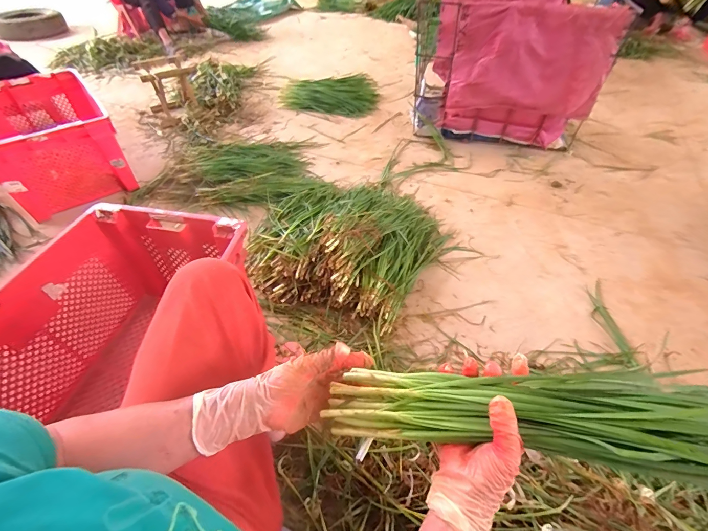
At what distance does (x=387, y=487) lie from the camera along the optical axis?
68.3 centimetres

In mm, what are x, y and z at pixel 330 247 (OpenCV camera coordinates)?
(-68, -51, 979)

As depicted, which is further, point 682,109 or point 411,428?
point 682,109

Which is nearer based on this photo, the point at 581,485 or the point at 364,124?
the point at 581,485

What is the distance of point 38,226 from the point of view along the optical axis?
52.12 inches

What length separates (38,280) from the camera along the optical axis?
0.760 meters

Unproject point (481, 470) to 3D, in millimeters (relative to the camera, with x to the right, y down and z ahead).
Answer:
(130, 210, 344)

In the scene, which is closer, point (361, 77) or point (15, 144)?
point (15, 144)

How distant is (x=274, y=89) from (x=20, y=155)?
4.328 ft

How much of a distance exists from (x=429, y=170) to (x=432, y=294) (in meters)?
0.679

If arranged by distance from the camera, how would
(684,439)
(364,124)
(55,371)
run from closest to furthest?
(684,439) < (55,371) < (364,124)

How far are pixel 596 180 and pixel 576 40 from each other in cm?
55.4

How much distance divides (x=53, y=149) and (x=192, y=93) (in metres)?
0.861

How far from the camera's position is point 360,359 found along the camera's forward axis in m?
0.496

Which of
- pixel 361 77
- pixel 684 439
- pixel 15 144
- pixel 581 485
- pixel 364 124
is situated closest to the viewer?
pixel 684 439

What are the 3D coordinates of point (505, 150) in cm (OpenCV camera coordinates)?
(71.6, -54.4, 159.9)

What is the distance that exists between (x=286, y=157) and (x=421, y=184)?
61.9cm

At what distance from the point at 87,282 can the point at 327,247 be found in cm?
63.0

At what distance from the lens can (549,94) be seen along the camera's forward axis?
1.390m

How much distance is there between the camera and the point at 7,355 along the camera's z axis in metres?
0.715

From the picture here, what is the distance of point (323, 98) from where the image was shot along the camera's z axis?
189.2 centimetres

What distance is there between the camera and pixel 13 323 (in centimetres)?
71.3

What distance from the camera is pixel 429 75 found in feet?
7.079
